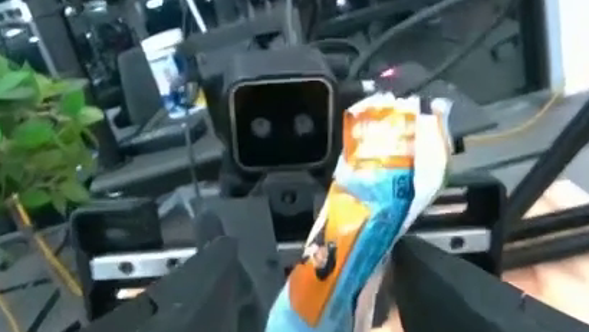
d(point column 17, row 78, point column 546, row 121) (m)	3.10
point column 17, row 78 depth (from camera) (m)	0.37
closer one (point column 163, row 53, point column 275, row 97)	point column 275, row 97
